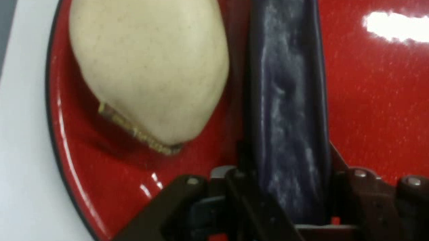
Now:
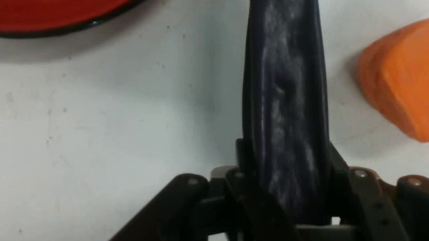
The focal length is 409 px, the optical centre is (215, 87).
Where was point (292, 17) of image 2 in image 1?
moved
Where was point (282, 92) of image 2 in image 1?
moved
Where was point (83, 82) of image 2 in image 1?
out of view
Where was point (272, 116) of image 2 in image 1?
moved
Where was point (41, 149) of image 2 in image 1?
out of view
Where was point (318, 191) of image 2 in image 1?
moved
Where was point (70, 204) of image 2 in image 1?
out of view
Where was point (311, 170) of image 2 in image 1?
moved
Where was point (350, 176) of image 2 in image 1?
on the gripper
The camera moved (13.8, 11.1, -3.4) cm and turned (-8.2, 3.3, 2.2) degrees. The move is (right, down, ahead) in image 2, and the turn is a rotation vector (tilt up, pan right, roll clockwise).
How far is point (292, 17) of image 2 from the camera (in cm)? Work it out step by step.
Same point in image 1: it moved, so can't triangulate
Depth by eye ≈ 16.2 cm
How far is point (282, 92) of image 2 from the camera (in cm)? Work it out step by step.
Same point in image 1: it moved, so can't triangulate
Depth by eye ≈ 15.7 cm
